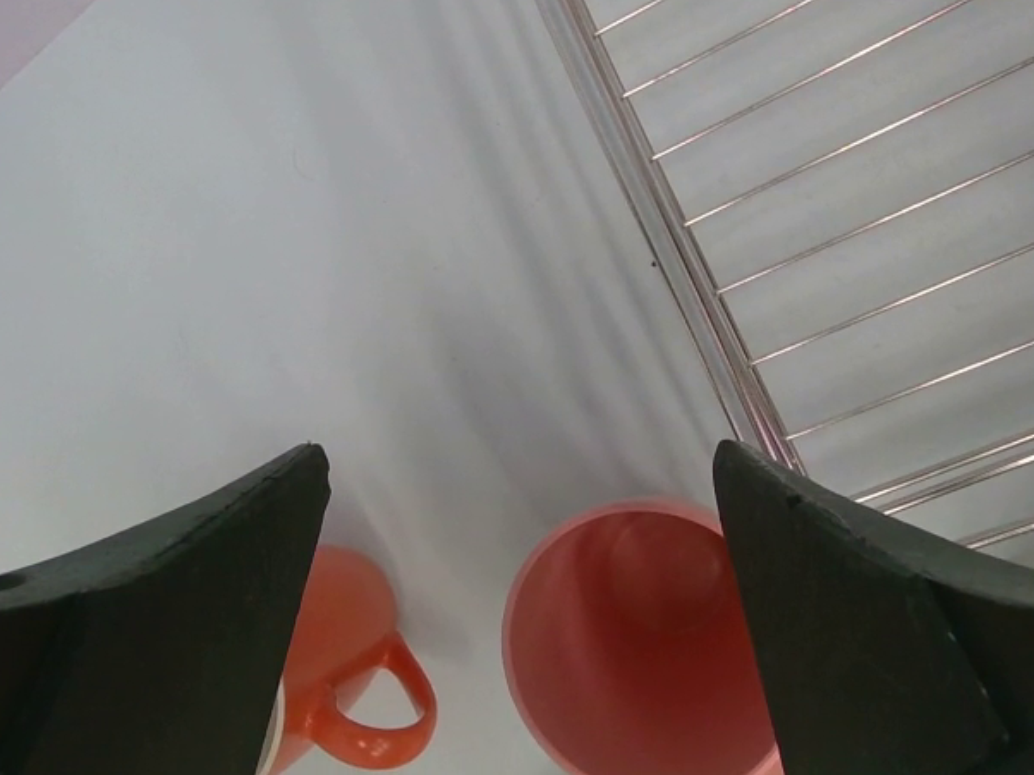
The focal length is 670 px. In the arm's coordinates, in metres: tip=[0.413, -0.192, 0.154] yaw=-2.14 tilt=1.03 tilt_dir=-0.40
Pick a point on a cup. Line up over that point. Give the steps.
Cup: at (632, 650)
Going straight down, the gripper lands at: (611, 459)
Offset right in the image ≈ 0.009 m
Offset up in the image ≈ -0.070 m
Image right, in the arm's axes = (cos(yaw), sin(yaw)) = (cos(-2.14), sin(-2.14)) = (-0.539, -0.842)
Image up, in the arm's axes = (-sin(yaw), cos(yaw)) = (0.842, -0.539)
Move = offset right × image right + offset up × image up = 0.009 × (-0.539, -0.842) + (-0.070) × (0.842, -0.539) = (-0.064, 0.030) m
New position = tip + move = (0.413, -0.192) + (-0.064, 0.030) = (0.349, -0.162) m
Length of the move = √((-0.064)² + 0.030²) = 0.071 m
Lined up before moving (within 0.02 m)? 0.071 ≥ 0.02, so no
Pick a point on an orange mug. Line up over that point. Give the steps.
Orange mug: at (340, 672)
Going straight down, the gripper lands at: (611, 459)
Offset right in the image ≈ -0.090 m
Offset up in the image ≈ -0.075 m
Image right, in the arm's axes = (cos(yaw), sin(yaw)) = (cos(-2.14), sin(-2.14)) = (-0.539, -0.842)
Image up, in the arm's axes = (-sin(yaw), cos(yaw)) = (0.842, -0.539)
Move = offset right × image right + offset up × image up = -0.090 × (-0.539, -0.842) + (-0.075) × (0.842, -0.539) = (-0.015, 0.116) m
New position = tip + move = (0.413, -0.192) + (-0.015, 0.116) = (0.398, -0.076) m
Length of the move = √((-0.015)² + 0.116²) = 0.117 m
Lined up before moving (within 0.02 m)? 0.117 ≥ 0.02, so no
